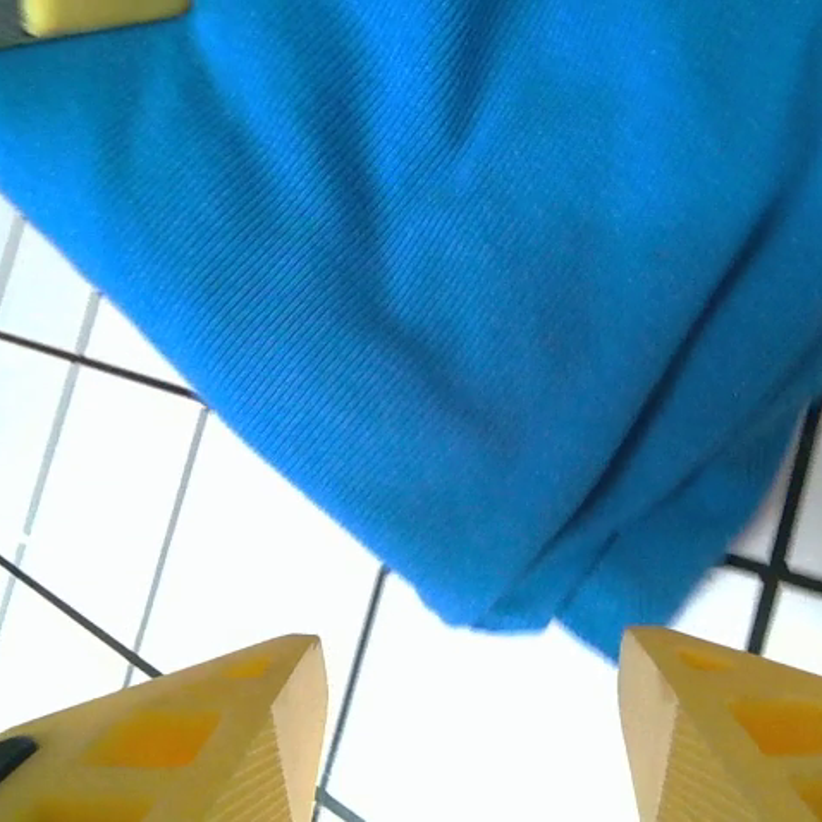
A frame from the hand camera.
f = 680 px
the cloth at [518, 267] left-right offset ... 0.4 inches to the right
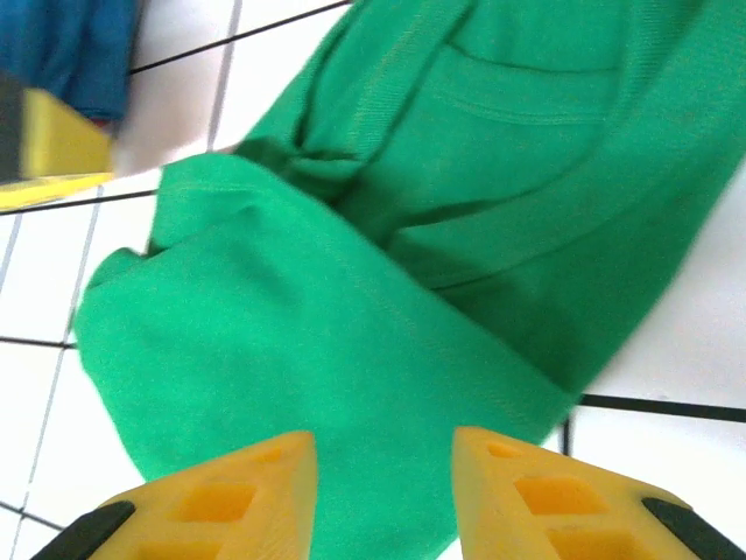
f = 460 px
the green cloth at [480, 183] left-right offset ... 1.6 inches to the right
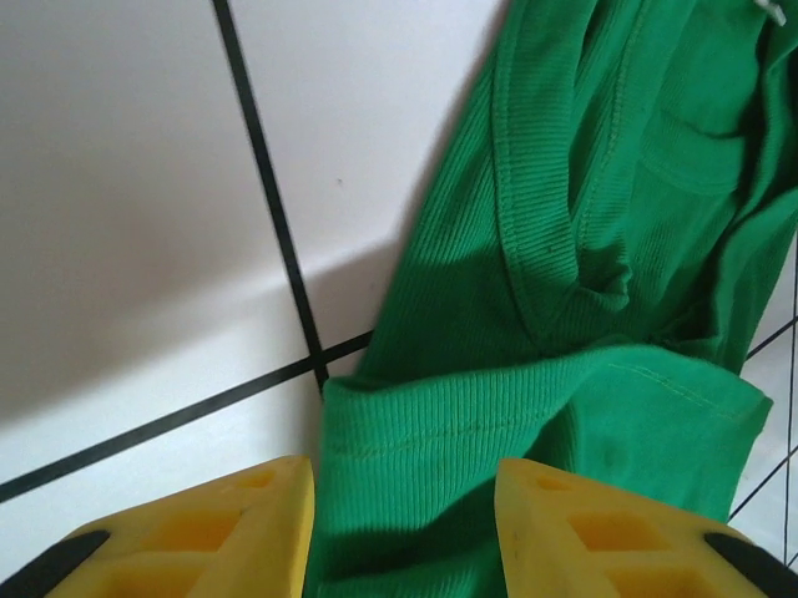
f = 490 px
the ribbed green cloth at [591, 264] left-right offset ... 2.7 inches to the right
